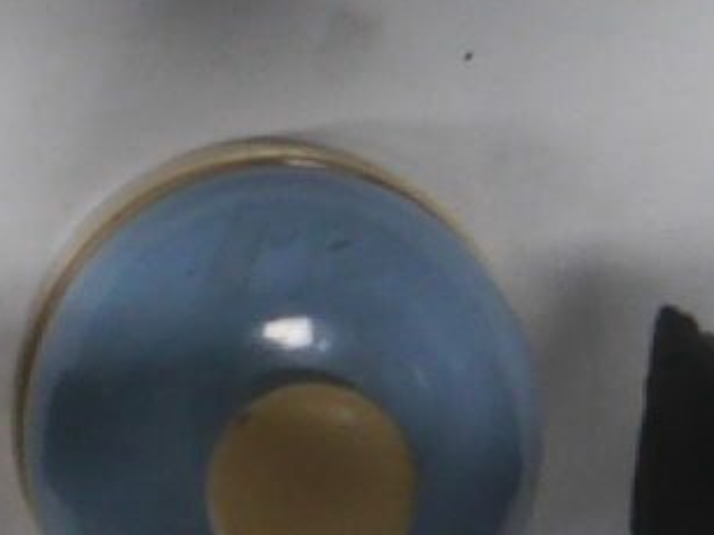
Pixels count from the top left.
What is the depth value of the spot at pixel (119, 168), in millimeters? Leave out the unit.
149
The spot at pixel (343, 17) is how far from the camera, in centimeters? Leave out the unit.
15.2
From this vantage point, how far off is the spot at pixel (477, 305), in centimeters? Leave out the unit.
12.9
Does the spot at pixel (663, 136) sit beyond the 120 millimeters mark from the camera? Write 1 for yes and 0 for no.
1
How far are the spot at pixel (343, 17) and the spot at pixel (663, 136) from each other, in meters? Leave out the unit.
0.048
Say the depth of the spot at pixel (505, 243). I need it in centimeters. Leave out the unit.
16.0
